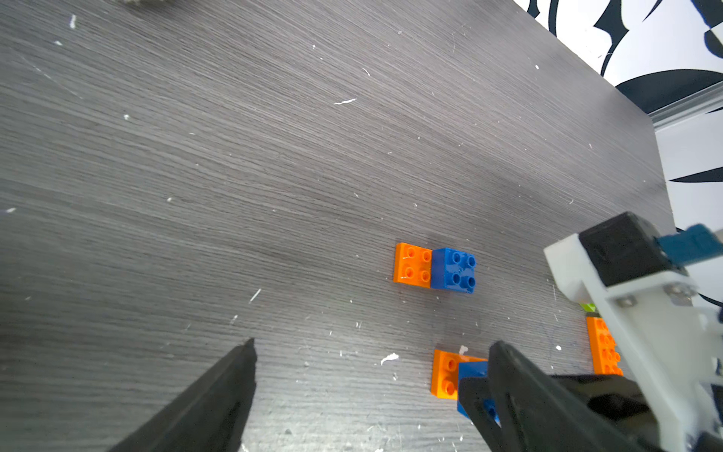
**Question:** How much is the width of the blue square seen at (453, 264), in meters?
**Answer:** Around 0.037 meters, I'd say.

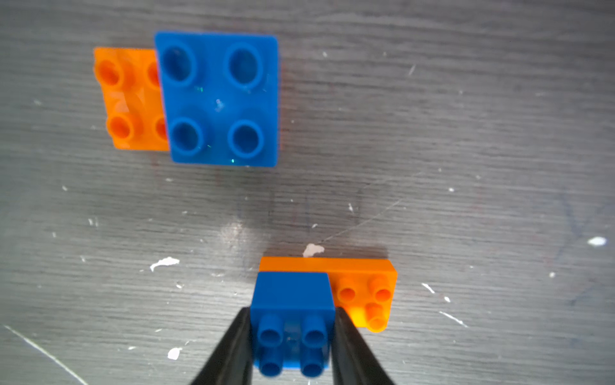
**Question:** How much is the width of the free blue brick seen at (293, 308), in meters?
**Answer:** Around 0.032 meters, I'd say.

